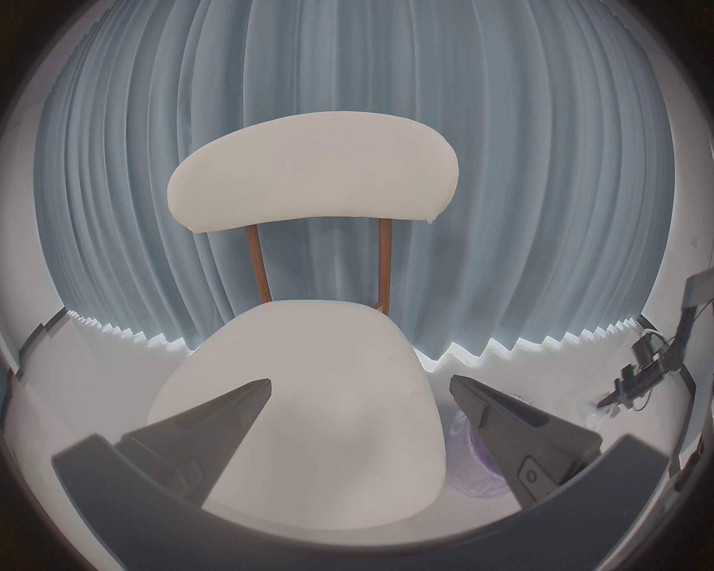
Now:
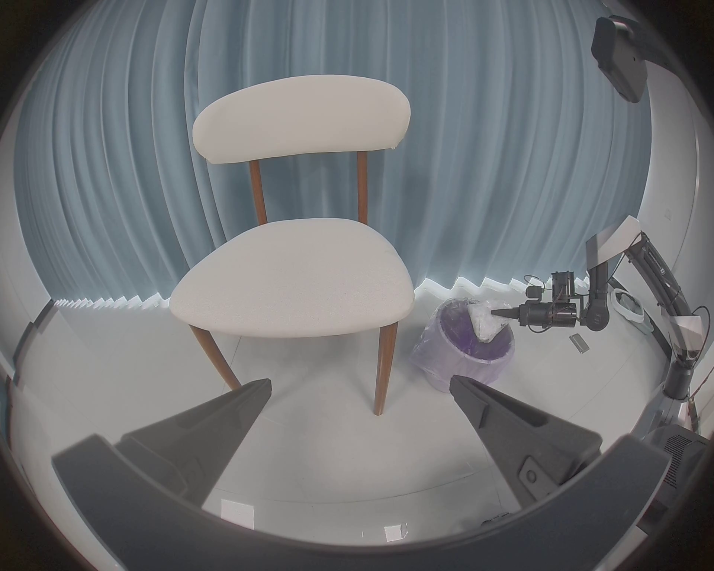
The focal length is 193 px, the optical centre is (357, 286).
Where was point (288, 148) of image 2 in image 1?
[289, 212]
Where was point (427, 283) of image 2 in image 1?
[453, 349]
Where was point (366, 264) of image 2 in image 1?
[388, 419]
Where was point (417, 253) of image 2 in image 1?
[445, 320]
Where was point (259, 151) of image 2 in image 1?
[253, 216]
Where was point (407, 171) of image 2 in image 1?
[438, 229]
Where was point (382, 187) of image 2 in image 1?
[409, 253]
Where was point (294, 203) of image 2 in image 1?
[303, 264]
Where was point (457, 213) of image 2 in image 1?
[493, 275]
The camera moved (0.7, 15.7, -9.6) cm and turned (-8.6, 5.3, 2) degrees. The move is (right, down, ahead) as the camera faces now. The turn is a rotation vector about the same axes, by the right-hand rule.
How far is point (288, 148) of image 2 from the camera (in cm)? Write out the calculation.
In image 1: (289, 212)
Lens distortion: too large to triangulate
Depth by eye ≈ 40.6 cm
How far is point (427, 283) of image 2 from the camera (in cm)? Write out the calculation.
In image 1: (453, 349)
Lens distortion: too large to triangulate
Depth by eye ≈ 100.0 cm
